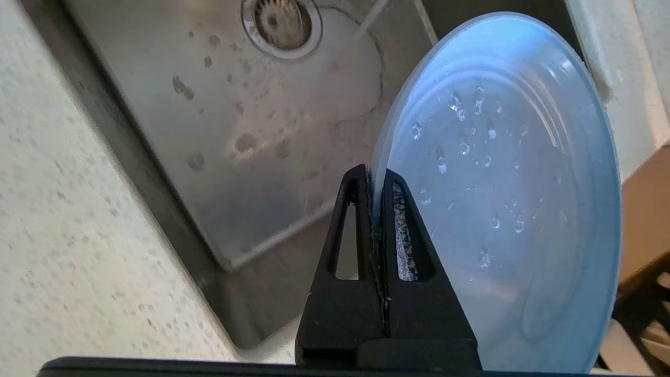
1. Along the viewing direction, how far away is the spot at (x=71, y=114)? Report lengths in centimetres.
The distance between the lens and the spot at (x=71, y=114) is 20.9 centimetres.
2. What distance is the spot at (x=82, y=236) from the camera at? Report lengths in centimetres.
The distance between the lens and the spot at (x=82, y=236) is 20.9 centimetres.
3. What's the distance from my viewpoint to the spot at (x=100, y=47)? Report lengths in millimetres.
The z-distance from the camera to the spot at (x=100, y=47) is 394 millimetres.
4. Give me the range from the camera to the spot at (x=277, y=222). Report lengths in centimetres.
The spot at (x=277, y=222) has a depth from the camera of 46.8 centimetres.
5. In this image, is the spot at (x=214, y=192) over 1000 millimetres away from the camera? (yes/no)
no
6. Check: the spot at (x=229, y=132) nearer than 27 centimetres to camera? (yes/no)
no
